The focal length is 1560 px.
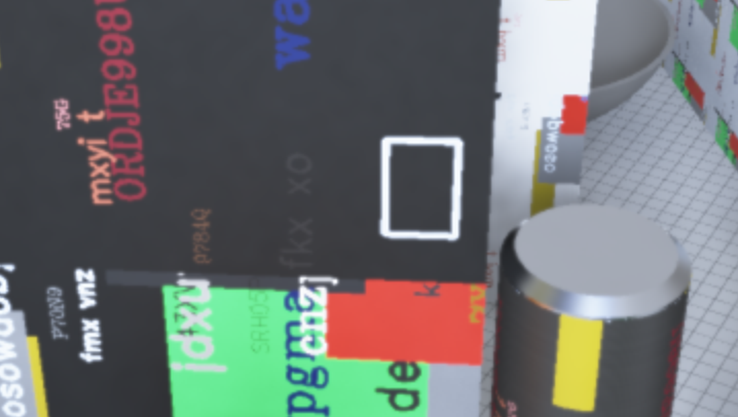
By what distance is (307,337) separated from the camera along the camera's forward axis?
0.489 meters

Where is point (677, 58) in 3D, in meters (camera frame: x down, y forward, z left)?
(-0.074, 0.790, -0.151)

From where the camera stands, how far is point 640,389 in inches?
17.76

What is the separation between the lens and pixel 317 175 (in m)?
0.455

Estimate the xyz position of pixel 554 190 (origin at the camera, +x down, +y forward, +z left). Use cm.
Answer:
(-0.7, 61.7, -7.1)

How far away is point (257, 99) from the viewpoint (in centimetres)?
44.1

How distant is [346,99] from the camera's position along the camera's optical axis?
44.0 cm

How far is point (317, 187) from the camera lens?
45.8 cm

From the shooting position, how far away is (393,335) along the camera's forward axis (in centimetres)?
48.7

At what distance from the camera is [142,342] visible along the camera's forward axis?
494 millimetres

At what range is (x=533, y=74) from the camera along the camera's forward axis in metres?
0.589
